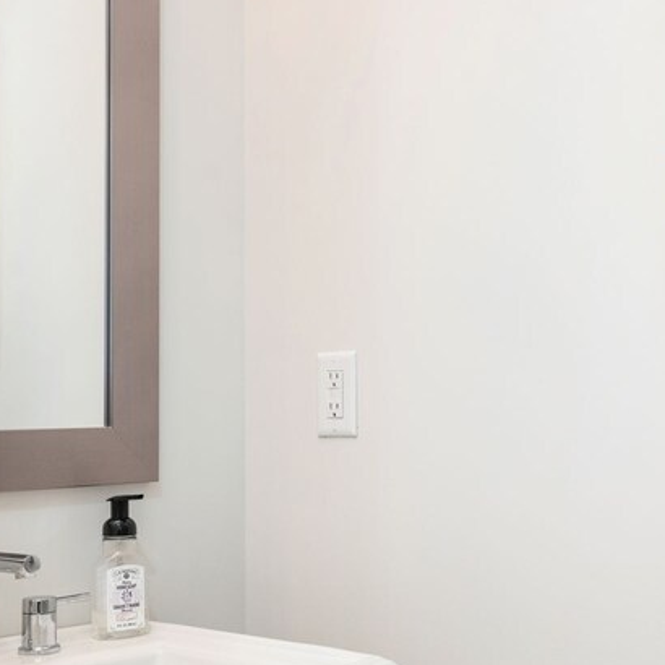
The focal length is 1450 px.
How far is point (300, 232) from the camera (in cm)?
211.0
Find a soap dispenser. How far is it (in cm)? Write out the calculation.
Position in the image: (120, 576)
Edge pixels: (119, 638), (122, 493)
Span in pixels = sqrt((122 - 119)^2 + (638 - 493)^2) = 145 px
Real span ≈ 18.5 cm
Depth = focal length * real span / span in pixels = 1450 * 18.5 / 145 = 185.0 cm
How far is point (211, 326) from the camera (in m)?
2.13
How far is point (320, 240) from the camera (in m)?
2.09
